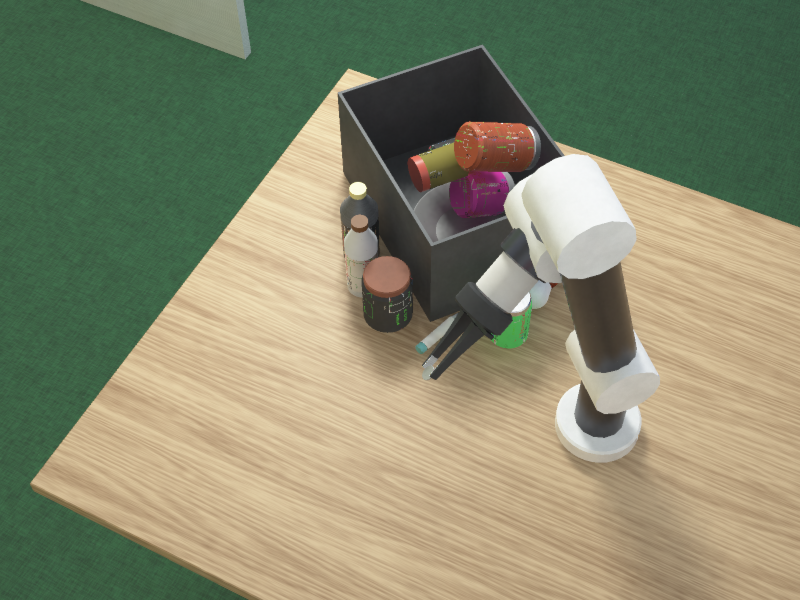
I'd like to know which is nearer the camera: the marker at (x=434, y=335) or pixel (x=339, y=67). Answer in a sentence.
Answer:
The marker at (x=434, y=335) is the nearer one.
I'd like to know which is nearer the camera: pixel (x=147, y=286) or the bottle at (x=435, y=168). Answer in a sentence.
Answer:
The bottle at (x=435, y=168) is the nearer one.
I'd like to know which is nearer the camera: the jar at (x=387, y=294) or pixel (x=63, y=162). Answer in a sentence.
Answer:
The jar at (x=387, y=294) is the nearer one.
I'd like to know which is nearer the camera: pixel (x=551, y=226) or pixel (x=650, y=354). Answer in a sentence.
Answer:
Pixel (x=551, y=226) is the nearer one.
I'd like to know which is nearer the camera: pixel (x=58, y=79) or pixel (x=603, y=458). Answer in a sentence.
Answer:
Pixel (x=603, y=458) is the nearer one.
